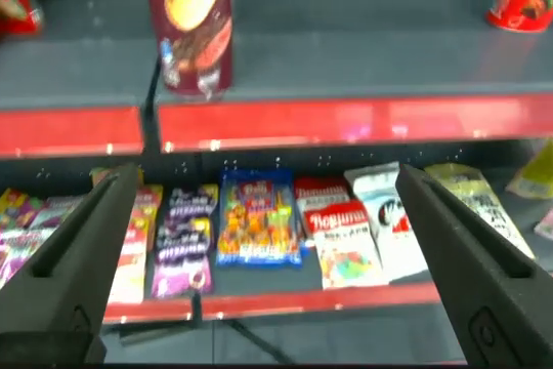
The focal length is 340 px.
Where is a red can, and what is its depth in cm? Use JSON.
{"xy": [194, 22], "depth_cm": 25.0}
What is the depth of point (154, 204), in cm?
71.6
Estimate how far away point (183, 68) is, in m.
0.278
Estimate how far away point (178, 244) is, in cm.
65.0
